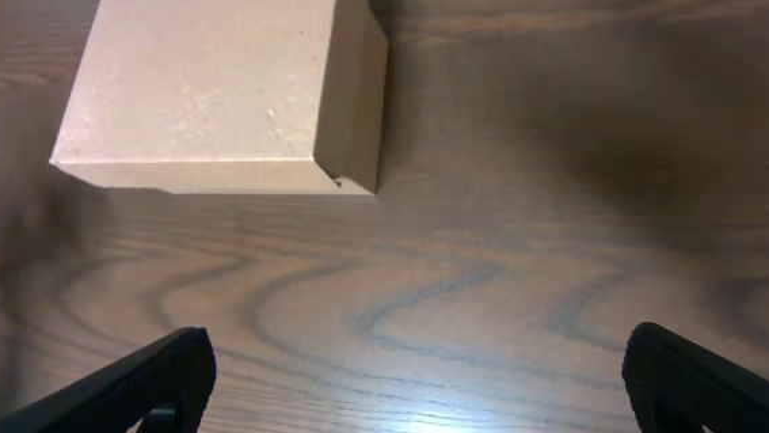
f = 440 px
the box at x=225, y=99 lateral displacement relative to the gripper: Left 115 millimetres
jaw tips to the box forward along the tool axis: 193 millimetres
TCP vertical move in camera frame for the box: Up
